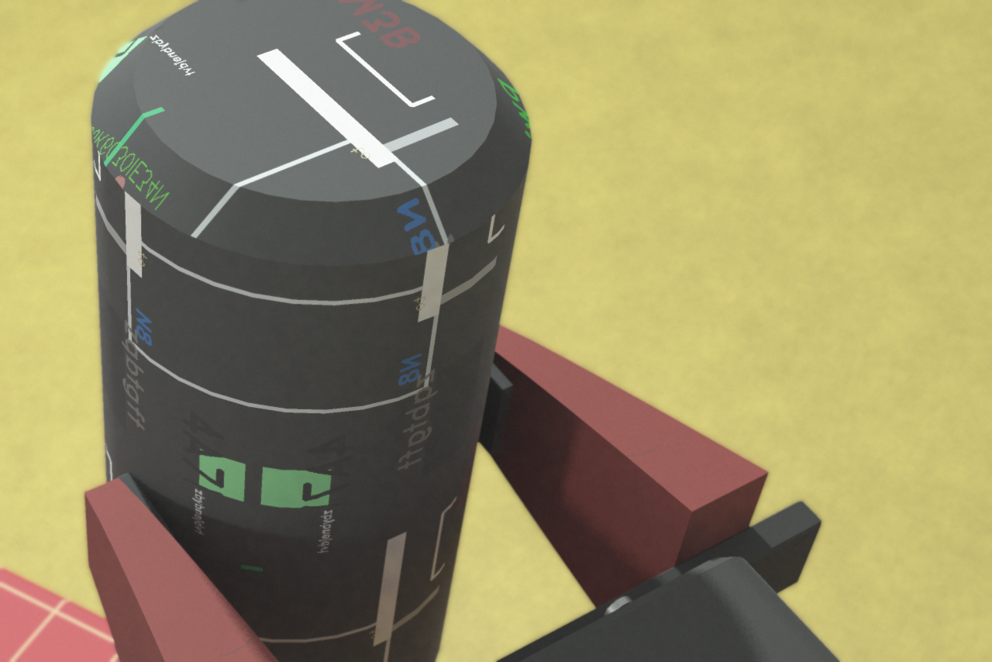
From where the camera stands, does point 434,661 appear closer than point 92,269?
Yes

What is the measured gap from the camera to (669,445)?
0.924 ft

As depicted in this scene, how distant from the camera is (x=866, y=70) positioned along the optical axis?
2.160 m

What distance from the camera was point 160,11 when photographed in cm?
232.7

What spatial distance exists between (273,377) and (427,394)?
0.025 m

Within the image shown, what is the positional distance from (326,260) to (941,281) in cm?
174.8

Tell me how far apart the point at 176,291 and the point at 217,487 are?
38 millimetres

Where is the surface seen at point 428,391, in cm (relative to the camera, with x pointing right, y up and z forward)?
(-1.0, -0.9, 25.7)

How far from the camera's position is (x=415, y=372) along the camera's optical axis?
0.252 metres

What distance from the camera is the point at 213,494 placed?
26.5cm

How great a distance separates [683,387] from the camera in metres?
1.815

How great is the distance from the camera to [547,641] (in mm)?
264

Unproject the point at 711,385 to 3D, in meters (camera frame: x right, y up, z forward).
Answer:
(0.224, -0.057, 1.815)

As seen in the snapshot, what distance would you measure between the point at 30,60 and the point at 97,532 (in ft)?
6.910

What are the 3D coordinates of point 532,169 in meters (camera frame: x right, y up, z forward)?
(0.043, 0.192, 2.065)

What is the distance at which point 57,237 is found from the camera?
202.8 cm

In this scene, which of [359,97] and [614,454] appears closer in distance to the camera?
[359,97]

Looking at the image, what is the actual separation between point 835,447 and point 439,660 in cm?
45.9

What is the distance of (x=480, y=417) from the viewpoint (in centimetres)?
28.5

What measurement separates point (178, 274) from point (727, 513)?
97 millimetres

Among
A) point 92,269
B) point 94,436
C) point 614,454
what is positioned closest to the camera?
point 614,454

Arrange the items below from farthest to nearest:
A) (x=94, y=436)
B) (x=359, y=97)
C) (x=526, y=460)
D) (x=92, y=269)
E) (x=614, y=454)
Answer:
(x=92, y=269) → (x=94, y=436) → (x=526, y=460) → (x=614, y=454) → (x=359, y=97)

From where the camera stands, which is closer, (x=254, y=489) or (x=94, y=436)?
(x=254, y=489)
